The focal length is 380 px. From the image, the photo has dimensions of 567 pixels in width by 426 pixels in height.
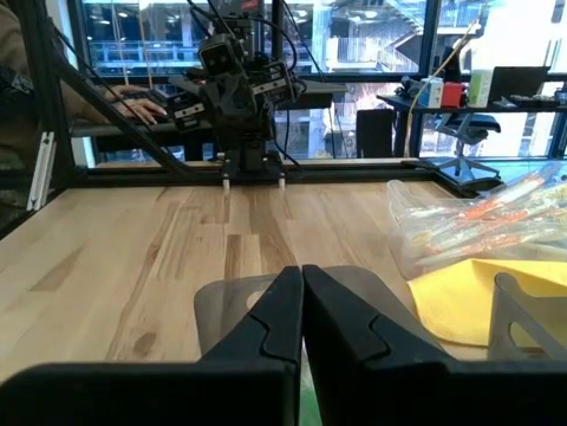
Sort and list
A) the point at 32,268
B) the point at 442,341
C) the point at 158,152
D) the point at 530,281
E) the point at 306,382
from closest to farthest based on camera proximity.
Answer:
the point at 306,382 → the point at 442,341 → the point at 530,281 → the point at 32,268 → the point at 158,152

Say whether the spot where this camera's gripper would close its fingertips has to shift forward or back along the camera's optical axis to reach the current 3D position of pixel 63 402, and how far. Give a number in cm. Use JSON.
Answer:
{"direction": "back", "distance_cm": 7.6}

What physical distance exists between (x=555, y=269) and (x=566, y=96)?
9.361ft

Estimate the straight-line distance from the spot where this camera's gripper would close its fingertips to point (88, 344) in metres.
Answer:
0.299

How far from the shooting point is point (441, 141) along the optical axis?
3.721 m

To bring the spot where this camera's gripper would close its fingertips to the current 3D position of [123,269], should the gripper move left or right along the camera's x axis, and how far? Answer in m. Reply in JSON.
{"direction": "left", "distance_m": 0.198}

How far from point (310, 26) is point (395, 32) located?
31.72 inches

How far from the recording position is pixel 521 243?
410 mm

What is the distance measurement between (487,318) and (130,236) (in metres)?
0.448

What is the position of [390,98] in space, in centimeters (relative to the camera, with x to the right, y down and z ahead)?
(81.2, -86.8, 293.2)

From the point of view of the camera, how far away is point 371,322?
0.070 m

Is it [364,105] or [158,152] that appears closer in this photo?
[158,152]

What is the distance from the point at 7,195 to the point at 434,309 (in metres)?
0.744

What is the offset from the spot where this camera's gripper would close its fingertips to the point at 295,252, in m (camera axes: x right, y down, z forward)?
(0.009, 0.033, 0.390)

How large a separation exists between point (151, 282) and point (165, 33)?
3647mm

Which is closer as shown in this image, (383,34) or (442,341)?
(442,341)

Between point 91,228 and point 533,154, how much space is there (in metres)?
4.671

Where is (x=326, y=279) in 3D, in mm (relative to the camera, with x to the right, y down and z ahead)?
(10, 16, 93)

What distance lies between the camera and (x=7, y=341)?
0.328 meters

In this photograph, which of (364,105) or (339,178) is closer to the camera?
(339,178)

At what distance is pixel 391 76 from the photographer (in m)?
3.732

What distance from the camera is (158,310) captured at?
0.378m

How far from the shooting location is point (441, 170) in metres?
0.786

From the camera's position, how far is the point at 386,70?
3721 mm

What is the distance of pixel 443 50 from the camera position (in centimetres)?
370.4

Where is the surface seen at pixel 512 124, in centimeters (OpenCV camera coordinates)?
(233.6, -90.1, 396.3)

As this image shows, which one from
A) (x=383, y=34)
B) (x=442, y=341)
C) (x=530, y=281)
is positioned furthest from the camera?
(x=383, y=34)
